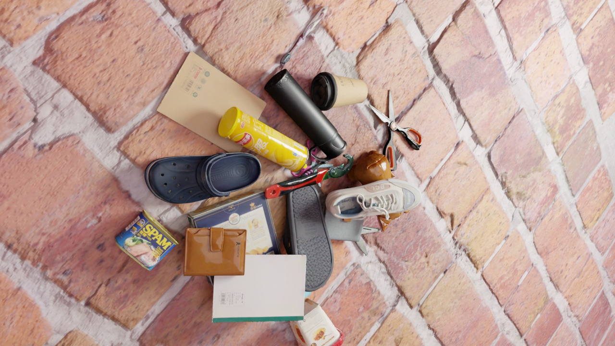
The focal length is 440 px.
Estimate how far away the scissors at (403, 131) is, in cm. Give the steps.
Edges: (387, 91), (421, 141)
True span across the line of sight ~ 16.9 cm
Span in the image = sqrt((421 - 387)**2 + (141 - 91)**2) = 60 px
Depth = focal length * true span / span in the image = 440 * 16.9 / 60 = 123.9 cm
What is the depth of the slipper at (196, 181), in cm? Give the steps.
Edges: (145, 181), (260, 173)
True span across the line of sight ~ 24.8 cm
Span in the image = sqrt((260 - 145)**2 + (181 - 173)**2) = 115 px
Depth = focal length * true span / span in the image = 440 * 24.8 / 115 = 94.9 cm
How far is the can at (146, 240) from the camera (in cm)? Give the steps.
Edges: (128, 224), (162, 259)
True span across the line of sight ~ 10.2 cm
Span in the image = sqrt((162 - 128)**2 + (259 - 224)**2) = 49 px
Depth = focal length * true span / span in the image = 440 * 10.2 / 49 = 91.6 cm
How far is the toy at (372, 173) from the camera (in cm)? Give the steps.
Edges: (361, 157), (399, 216)
True span across the line of sight ~ 19.0 cm
Span in the image = sqrt((399 - 361)**2 + (216 - 157)**2) = 70 px
Depth = focal length * true span / span in the image = 440 * 19.0 / 70 = 119.4 cm
